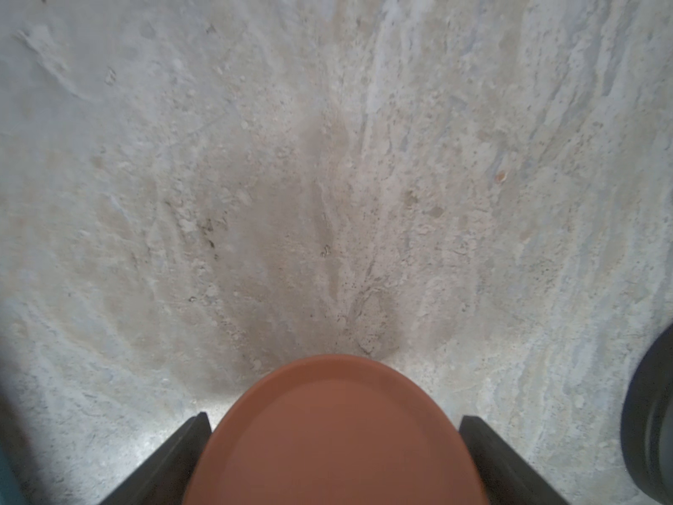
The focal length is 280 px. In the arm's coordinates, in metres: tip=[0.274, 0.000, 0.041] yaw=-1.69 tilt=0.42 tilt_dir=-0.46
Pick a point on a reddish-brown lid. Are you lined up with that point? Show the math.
Reddish-brown lid: pixel (335, 437)
Spot straight below the gripper: (334, 429)
Gap right in the image ≈ -0.003 m
Gap up in the image ≈ 0.011 m, after correcting for the viewing angle (in raw pixels, the point is below the landing spot)
Image right, in the arm's axes = (cos(yaw), sin(yaw)) = (cos(-1.69), sin(-1.69)) = (-0.119, -0.993)
Image up, in the arm's axes = (-sin(yaw), cos(yaw)) = (0.993, -0.119)
Move = gap right × image right + gap up × image up = -0.003 × (-0.119, -0.993) + 0.011 × (0.993, -0.119) = (0.011, 0.002) m
New position = tip + move = (0.274, 0.000) + (0.011, 0.002) = (0.285, 0.002) m
Length of the move = √(0.011² + 0.002²) = 0.011 m
Lined up (within 0.02 m)? 0.011 < 0.02, so yes
